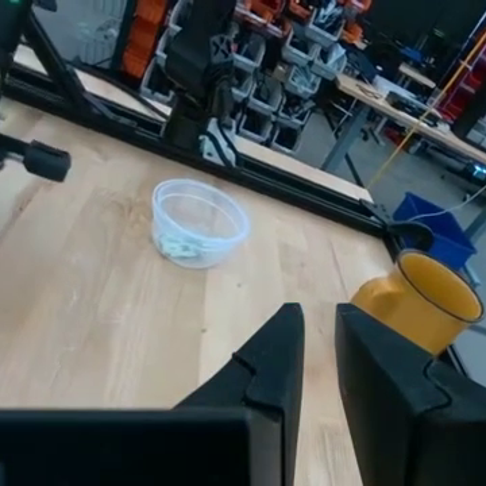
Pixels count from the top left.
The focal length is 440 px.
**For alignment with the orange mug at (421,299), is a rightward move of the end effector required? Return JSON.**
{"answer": true}

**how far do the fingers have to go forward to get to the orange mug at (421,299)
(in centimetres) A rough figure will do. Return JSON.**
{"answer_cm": 30}

